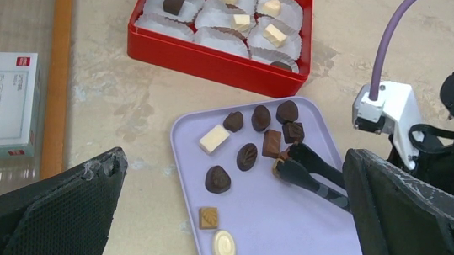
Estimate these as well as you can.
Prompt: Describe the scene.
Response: A lavender tray holding assorted chocolates sits on a beige surface, with a dark gripper reaching in from the right. Above it is a red box with more chocolates in pale paper liners. A white box is partly visible at the left edge.

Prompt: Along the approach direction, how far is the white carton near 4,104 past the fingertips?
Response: approx. 15.3 cm

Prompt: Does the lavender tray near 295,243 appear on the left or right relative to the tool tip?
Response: right

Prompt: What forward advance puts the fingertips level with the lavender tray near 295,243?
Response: approx. 7.8 cm

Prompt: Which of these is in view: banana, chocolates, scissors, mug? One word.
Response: Chocolates

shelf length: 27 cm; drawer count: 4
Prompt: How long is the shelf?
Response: 27 cm

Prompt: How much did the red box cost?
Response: Can't tell from the photo.

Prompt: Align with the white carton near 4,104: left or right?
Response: left

